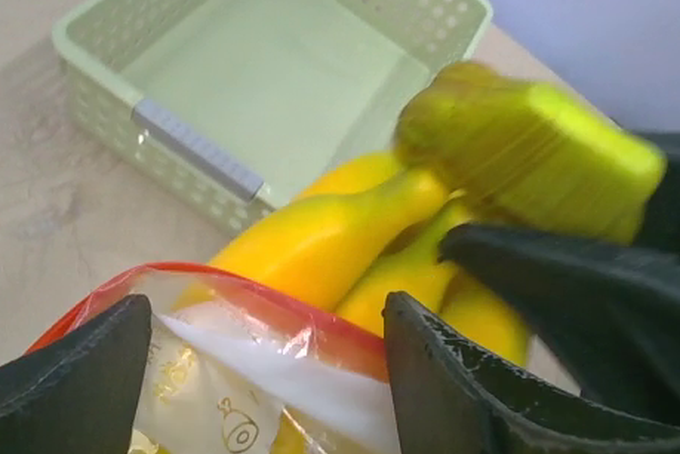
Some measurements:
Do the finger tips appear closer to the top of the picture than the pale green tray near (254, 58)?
No.
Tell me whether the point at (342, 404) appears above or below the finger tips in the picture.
In the picture, the point at (342, 404) is below the finger tips.
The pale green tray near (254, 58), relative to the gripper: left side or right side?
That's left.
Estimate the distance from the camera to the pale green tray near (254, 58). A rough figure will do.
It's roughly 46 centimeters from the lens.
